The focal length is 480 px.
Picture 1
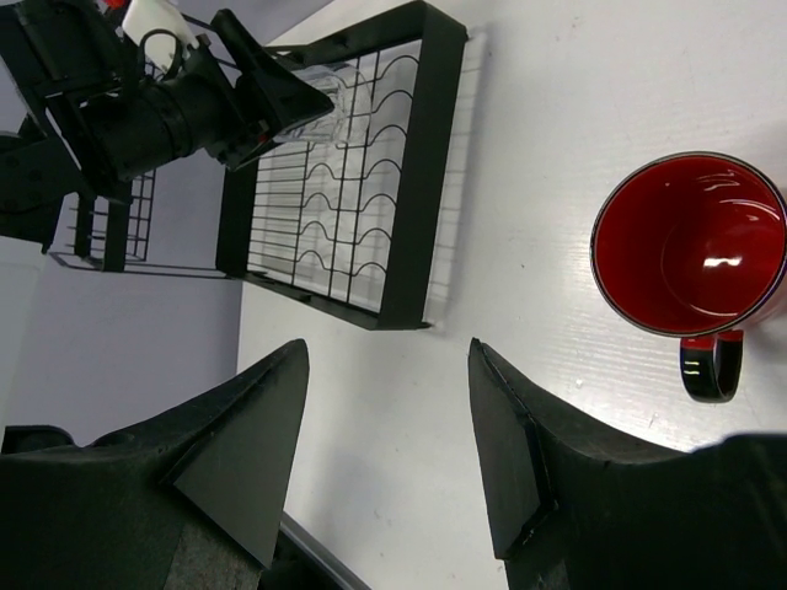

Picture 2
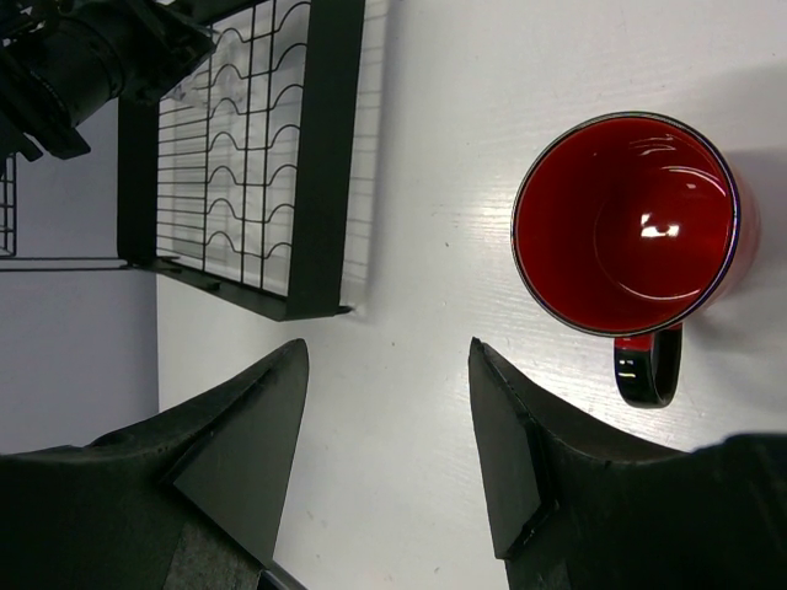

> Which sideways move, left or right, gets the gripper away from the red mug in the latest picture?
left
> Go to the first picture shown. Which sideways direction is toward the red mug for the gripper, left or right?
right
